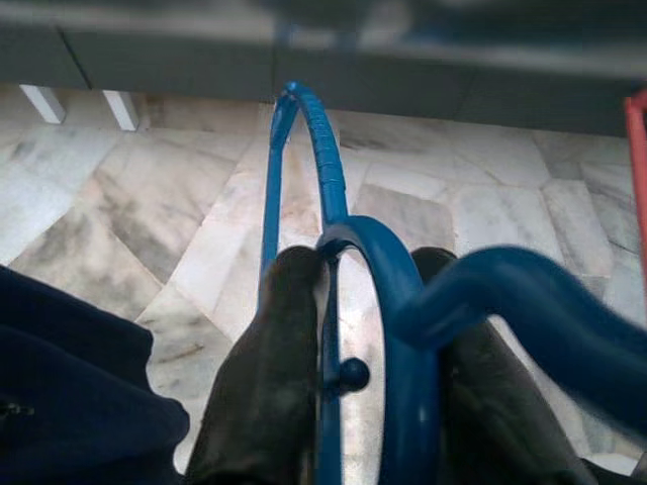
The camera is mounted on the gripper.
- From the camera's point of view, is pixel (402, 357) or pixel (9, 219) farther away?
- pixel (9, 219)
- How far does the camera sit from pixel (569, 249)? [millimetres] A rough figure will do.
- around 976 mm
- Answer this for the image: pixel (460, 416) closer to the camera than pixel (474, 152)? (Y/N)
- Y
- Let me know the depth of pixel (22, 163). [millimetres] A rough figure will do.
- around 966 mm
- What is the distance between the camera and pixel (498, 229)? [millimetres] A rough figure will do.
- around 978 mm
- Taking depth into account, what's the distance between pixel (402, 357) and pixel (460, 416)? [millimetres] A rough figure will do.
- around 12 mm
